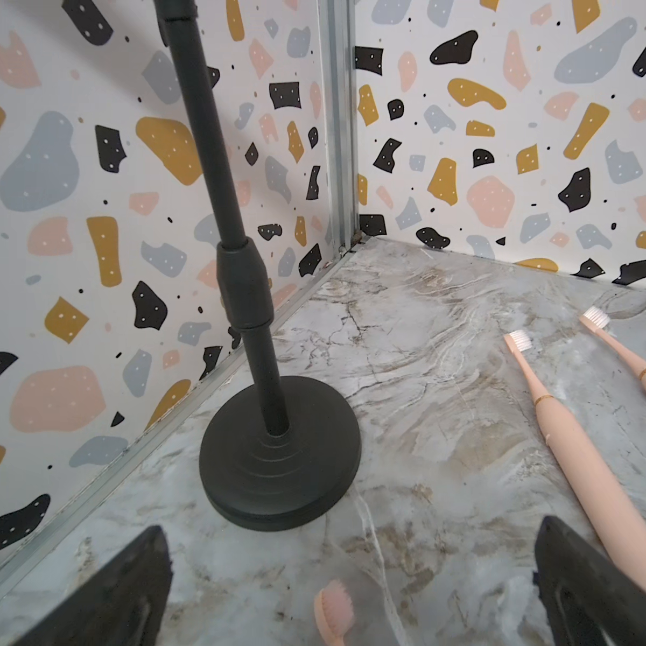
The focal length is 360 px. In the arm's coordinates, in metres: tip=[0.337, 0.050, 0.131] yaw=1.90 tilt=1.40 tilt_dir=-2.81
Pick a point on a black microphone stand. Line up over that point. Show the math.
Black microphone stand: at (278, 452)
Going straight down, the gripper lands: below the picture
Offset right in the picture ≈ -0.050 m
Offset up in the picture ≈ 0.105 m
Picture right, in the arm's axes = (cos(yaw), sin(yaw)) = (cos(1.90), sin(1.90)) = (-0.323, 0.946)
Picture up, in the arm's axes = (-sin(yaw), cos(yaw)) = (-0.946, -0.323)
Move = offset right * picture right + offset up * picture up = -0.050 * (-0.323, 0.946) + 0.105 * (-0.946, -0.323) = (-0.083, -0.081) m
Target = tip + move = (0.337, 0.050) + (-0.083, -0.081) = (0.254, -0.031) m
Length of the move = sqrt((-0.083)^2 + (-0.081)^2) = 0.116 m
Already lined up (within 0.02 m)? 0.116 >= 0.02, so no
